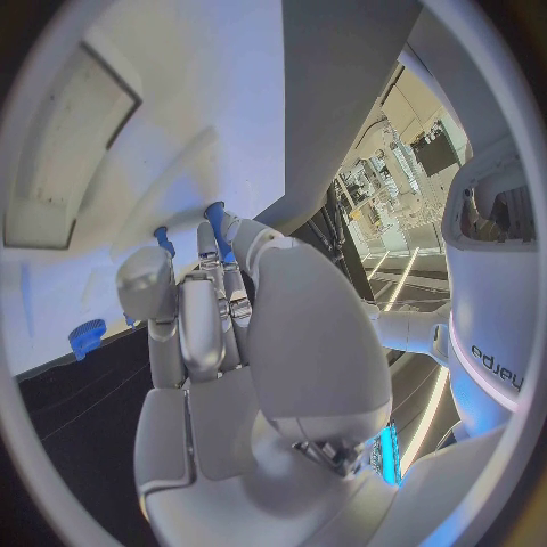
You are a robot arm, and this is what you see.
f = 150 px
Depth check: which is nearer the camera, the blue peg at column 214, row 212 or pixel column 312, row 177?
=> The blue peg at column 214, row 212 is the nearer one.
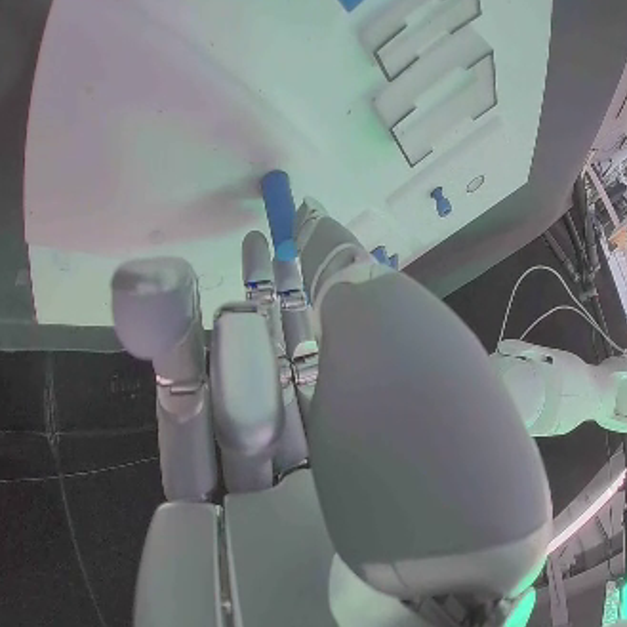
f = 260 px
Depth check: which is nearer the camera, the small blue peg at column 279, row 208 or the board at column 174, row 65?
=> The board is the nearer one.
